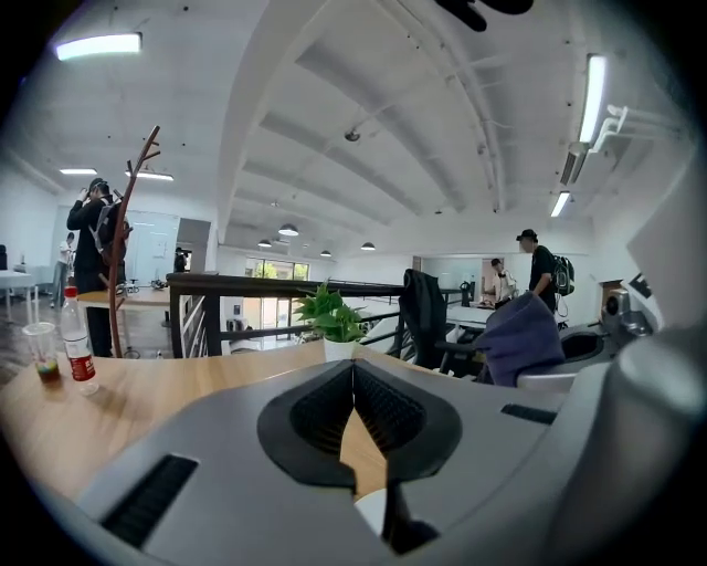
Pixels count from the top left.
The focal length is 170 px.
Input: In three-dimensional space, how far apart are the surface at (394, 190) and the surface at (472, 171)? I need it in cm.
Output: It's about 202 cm.
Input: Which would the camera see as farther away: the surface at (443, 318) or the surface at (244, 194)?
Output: The surface at (244, 194) is the farther one.
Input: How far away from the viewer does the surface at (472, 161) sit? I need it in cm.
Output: It's roughly 245 cm from the lens.
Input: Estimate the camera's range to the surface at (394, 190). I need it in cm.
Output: It's 419 cm away.
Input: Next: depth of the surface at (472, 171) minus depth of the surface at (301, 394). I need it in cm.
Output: The surface at (472, 171) sits 267 cm further back.
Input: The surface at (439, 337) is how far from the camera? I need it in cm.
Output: Roughly 112 cm.
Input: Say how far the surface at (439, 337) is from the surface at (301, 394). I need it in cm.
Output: Straight line: 131 cm.
